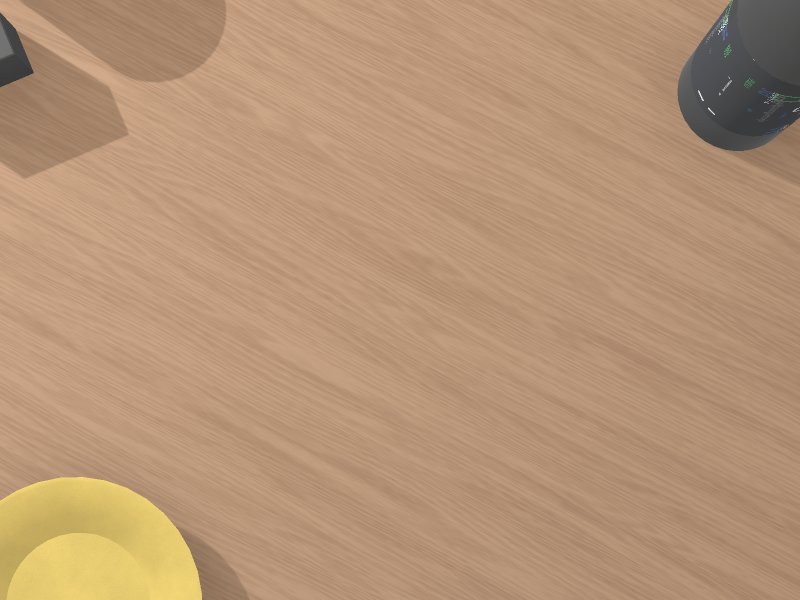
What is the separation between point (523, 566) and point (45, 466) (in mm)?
305

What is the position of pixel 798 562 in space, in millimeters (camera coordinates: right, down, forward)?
(247, 163, 801)

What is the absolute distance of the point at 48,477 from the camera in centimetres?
80.8

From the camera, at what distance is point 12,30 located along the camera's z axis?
82.4 cm

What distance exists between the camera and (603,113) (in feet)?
2.733

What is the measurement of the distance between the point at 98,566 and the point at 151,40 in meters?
0.337

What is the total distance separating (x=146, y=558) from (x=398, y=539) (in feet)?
0.510

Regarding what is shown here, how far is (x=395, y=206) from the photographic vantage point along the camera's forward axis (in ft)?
2.712

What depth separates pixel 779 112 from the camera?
0.734 meters

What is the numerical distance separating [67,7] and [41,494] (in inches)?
12.36

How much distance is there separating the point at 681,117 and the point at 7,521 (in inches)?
19.42

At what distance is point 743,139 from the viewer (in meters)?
0.800

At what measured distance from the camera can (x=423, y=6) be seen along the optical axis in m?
0.841

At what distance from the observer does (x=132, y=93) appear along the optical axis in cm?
83.5

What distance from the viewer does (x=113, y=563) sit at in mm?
798

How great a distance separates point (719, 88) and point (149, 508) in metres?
0.421

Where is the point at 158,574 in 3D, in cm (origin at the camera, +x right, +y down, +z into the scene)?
(-14.8, 16.8, 79.2)

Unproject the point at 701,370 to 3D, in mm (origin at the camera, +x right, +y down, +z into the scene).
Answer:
(190, 44, 814)
